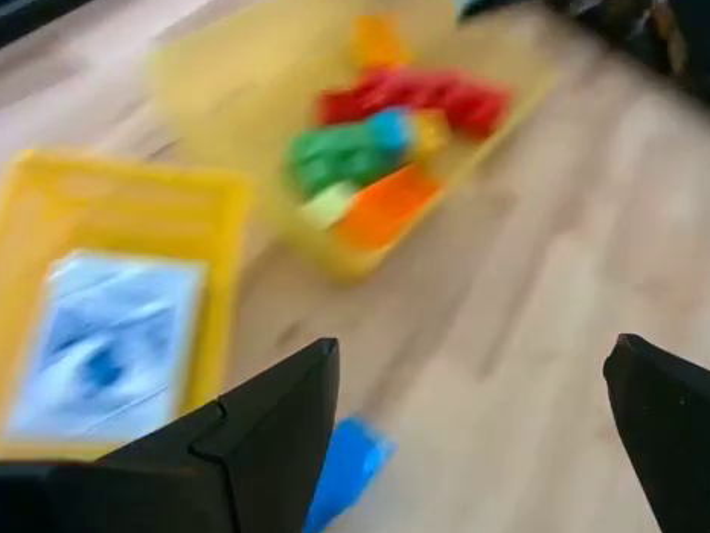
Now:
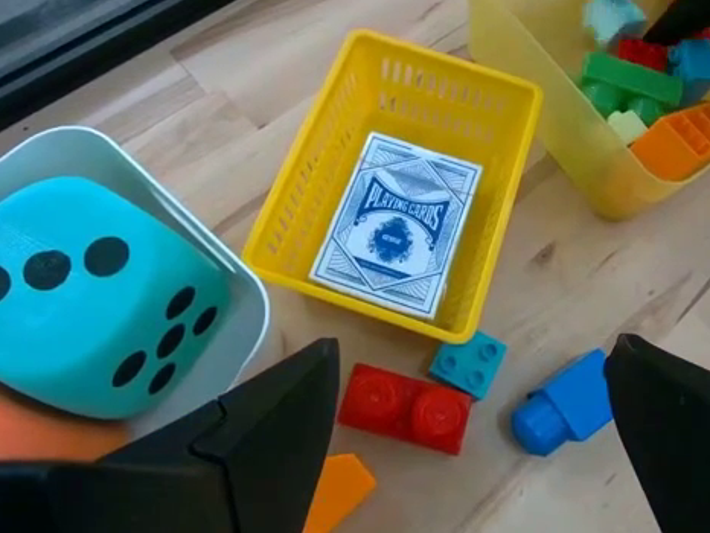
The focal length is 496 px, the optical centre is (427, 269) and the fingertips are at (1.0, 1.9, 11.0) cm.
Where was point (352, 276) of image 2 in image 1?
[56, 424]
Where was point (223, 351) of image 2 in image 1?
out of view
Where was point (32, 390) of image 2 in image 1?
out of view
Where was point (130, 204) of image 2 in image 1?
out of view
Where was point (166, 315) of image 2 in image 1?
out of view
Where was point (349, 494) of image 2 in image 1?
out of view
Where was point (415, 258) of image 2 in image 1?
[133, 381]
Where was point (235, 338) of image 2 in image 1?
out of view
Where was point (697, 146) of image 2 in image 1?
[391, 213]
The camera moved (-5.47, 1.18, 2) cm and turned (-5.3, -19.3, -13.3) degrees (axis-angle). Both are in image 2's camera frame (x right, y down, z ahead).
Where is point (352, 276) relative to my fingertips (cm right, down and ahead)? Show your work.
Same point in image 1: (56, 424)
Lens distortion: small
Without the rotation = (56, 424) rotated by (5.3, 19.3, 13.3) degrees = (258, 298)
Disparity in x = 258 − 352 = -94 px
Pixels from centre = 258 − 427 = -169 px
Depth = (focal length × move right − pixels from centre × move ahead) / disparity = (496 × (-5.47) − (-169) × 2) / (-94) = (-2713.12 − (-338)) / (-94) = -2375.12 / (-94) = 25.3 cm
Right of the camera = (x − centre x) × depth / focal length = (352 − 427) × 25.3 / 496 = -3.8 cm
Down from the camera = (y − centre y) × depth / focal length = (276 − 269) × 25.3 / 496 = 0.4 cm
Offset = (right, down, depth) − fingertips = (-3.8, 0.4, 25.3) − (1.0, 1.9, 11.0) = (-4.8, -1.5, 14.3) cm
Is that point where the fingertips would close? no
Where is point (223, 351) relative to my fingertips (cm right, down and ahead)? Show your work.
Same point in image 1: out of view, so can't triangulate
Depth by eye ≈ 26.1 cm
Right of the camera ≈ -10.9 cm
Down from the camera ≈ 4.3 cm
Offset = (right, down, depth) − fingertips = (-10.9, 4.3, 26.1) − (1.0, 1.9, 11.0) = (-11.9, 2.4, 15.1) cm
Is that point where the fingertips would close? no
